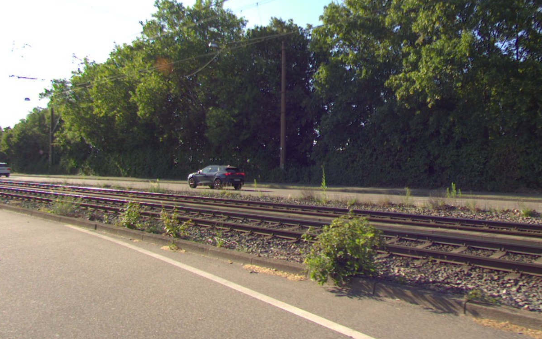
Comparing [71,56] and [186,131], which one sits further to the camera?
[186,131]

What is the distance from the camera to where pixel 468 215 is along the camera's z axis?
38.8 feet

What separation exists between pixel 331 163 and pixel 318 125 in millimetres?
5842

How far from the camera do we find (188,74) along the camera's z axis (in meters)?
45.2

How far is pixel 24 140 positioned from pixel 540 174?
77441 millimetres

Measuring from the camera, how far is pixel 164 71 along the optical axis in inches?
1675

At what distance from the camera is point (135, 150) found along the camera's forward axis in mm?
54829

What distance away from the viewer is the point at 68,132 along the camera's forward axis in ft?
224

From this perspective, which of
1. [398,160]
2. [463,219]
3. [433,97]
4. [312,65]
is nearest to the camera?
[463,219]

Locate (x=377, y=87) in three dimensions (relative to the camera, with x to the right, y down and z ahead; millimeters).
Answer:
(9155, -6790, 37493)

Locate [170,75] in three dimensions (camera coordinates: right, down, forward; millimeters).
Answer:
(-10928, -10105, 50543)

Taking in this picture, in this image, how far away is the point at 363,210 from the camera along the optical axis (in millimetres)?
13981

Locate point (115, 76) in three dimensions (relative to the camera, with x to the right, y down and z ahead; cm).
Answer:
(-1735, -1022, 5250)

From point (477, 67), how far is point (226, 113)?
2228 centimetres

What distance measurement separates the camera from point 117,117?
174 ft

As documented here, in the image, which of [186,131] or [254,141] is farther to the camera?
[186,131]

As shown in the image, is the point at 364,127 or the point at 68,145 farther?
the point at 68,145

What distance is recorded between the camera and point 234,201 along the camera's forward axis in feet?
59.8

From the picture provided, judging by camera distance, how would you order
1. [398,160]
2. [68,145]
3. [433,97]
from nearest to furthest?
[433,97]
[398,160]
[68,145]

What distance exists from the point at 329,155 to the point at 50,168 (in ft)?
177

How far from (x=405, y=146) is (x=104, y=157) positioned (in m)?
43.6

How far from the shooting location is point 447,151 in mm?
27341

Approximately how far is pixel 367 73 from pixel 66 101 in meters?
42.6
